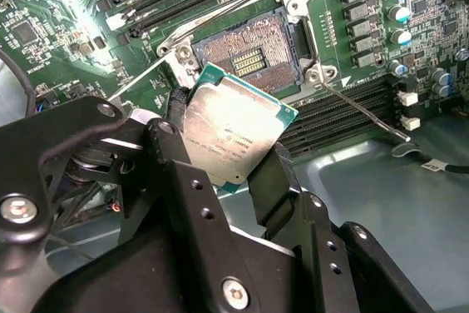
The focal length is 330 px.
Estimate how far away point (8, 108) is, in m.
0.242
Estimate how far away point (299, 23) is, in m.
0.199
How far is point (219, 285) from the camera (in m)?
0.064
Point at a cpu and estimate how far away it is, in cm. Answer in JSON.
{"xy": [233, 135], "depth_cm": 14.5}
